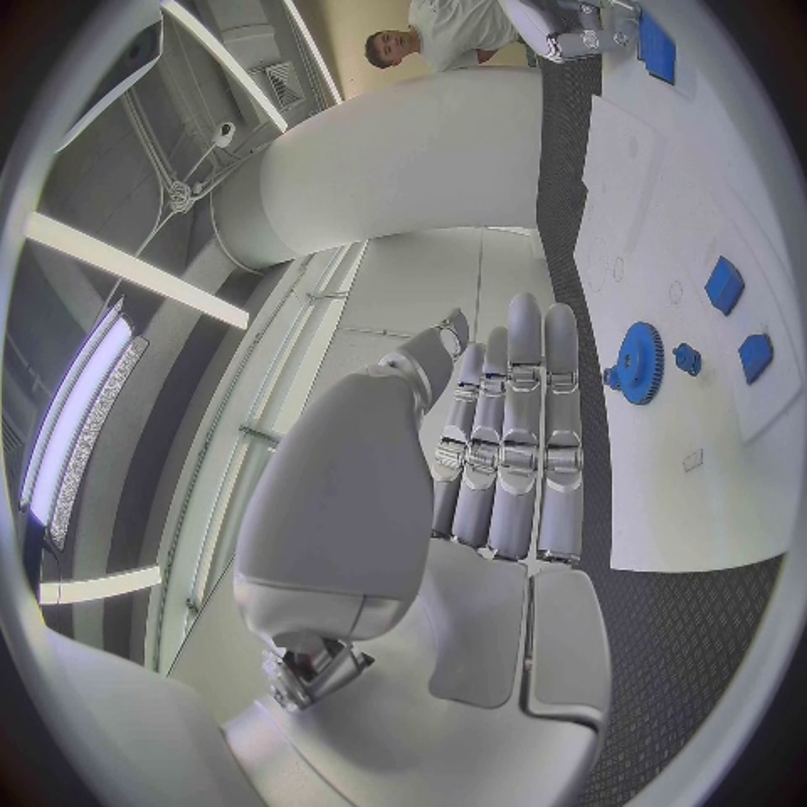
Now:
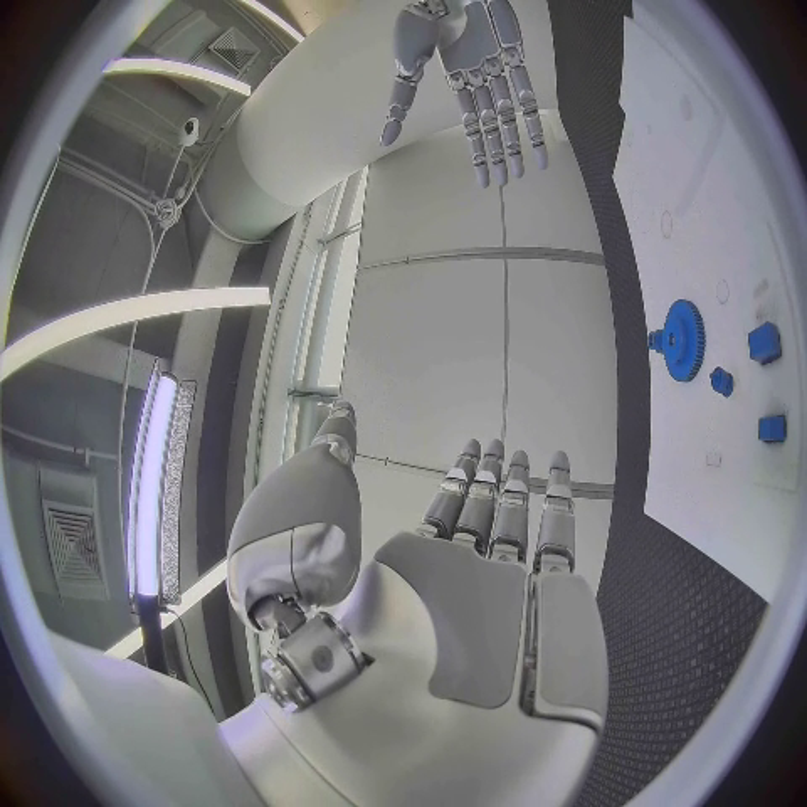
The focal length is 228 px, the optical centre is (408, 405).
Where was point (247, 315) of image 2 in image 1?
[223, 332]
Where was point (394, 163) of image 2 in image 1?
[389, 246]
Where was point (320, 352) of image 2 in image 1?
[282, 399]
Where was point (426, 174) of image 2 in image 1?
[416, 262]
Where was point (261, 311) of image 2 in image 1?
[236, 335]
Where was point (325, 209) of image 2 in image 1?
[321, 267]
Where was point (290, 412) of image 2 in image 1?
[237, 449]
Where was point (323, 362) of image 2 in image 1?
[283, 408]
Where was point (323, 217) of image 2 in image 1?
[318, 274]
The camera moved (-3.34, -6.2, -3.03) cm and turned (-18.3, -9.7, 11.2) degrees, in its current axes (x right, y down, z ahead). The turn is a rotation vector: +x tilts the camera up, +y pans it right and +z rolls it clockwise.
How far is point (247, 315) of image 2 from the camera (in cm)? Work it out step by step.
In image 1: (223, 332)
Lens distortion: too large to triangulate
Depth ≈ 152.1 cm
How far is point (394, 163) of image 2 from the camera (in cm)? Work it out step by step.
In image 1: (389, 246)
Lens distortion: too large to triangulate
Depth ≈ 128.8 cm
